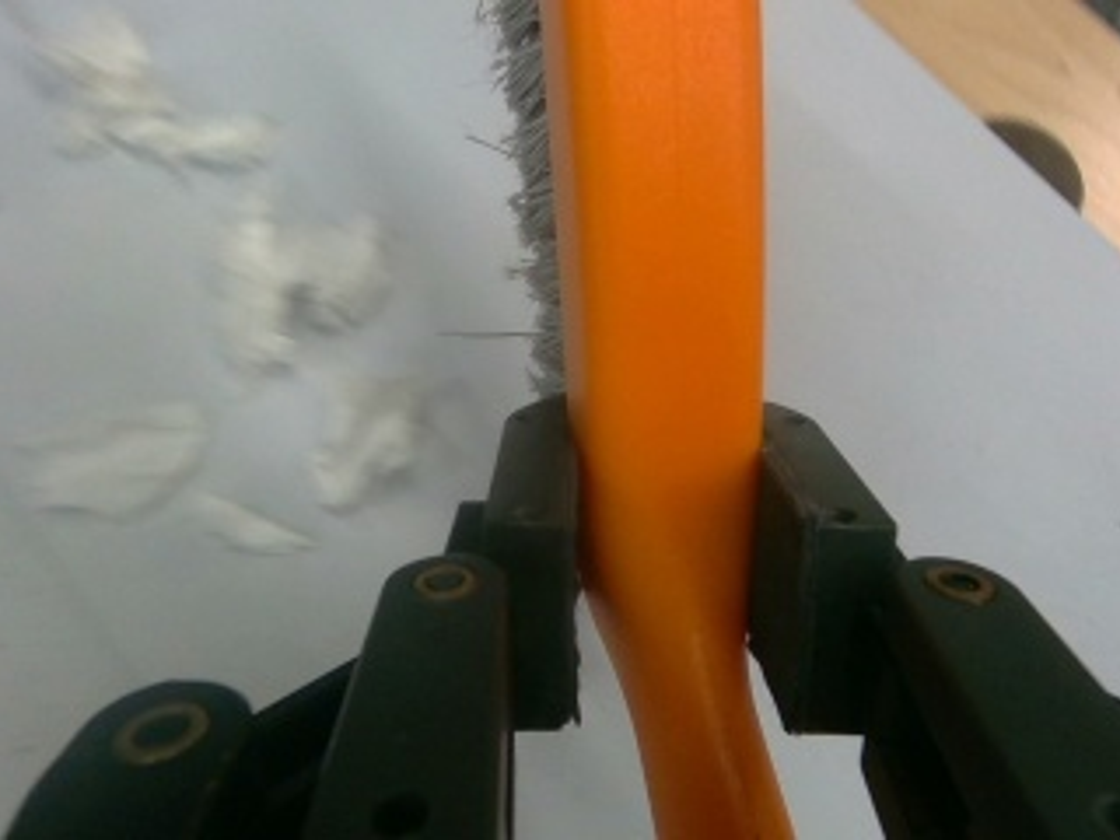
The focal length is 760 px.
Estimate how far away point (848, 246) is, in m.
0.236
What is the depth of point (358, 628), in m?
0.190
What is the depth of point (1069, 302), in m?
0.238
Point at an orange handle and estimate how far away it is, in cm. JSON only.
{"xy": [652, 61], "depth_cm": 7.9}
